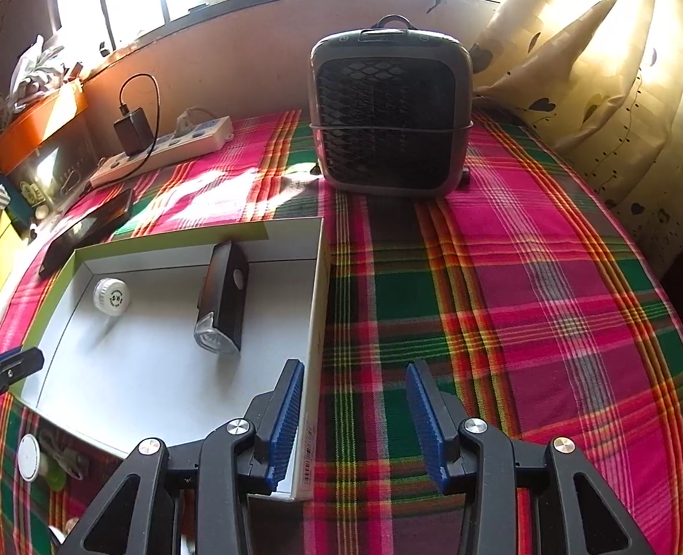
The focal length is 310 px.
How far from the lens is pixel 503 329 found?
0.514ft

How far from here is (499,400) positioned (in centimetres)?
13.1

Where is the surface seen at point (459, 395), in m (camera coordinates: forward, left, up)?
(0.137, -0.059, -0.059)

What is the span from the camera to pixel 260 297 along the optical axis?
0.612ft

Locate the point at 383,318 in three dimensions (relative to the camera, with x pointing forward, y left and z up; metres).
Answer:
(0.171, -0.024, -0.023)

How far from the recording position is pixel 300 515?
0.350ft

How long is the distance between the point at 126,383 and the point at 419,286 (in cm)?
20.1

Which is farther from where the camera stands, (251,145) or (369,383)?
(251,145)

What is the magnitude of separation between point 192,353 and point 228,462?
0.396 feet

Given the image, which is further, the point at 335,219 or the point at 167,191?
the point at 167,191

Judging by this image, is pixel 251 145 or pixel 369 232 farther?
pixel 251 145

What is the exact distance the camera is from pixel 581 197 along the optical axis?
0.778ft

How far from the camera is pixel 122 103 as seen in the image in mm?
319

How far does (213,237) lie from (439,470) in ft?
0.604

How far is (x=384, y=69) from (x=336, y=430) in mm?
212

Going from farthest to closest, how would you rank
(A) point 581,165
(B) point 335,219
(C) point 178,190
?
(A) point 581,165 > (C) point 178,190 > (B) point 335,219

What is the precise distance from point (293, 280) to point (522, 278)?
0.501ft

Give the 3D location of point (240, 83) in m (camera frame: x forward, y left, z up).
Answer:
(0.426, 0.174, 0.333)

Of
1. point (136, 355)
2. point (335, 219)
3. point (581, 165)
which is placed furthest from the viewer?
point (581, 165)

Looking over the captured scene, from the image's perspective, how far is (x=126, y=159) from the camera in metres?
0.369

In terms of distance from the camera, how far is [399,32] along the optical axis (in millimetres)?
152

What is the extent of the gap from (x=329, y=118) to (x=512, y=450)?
21.9cm

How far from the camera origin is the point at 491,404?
5.15 inches
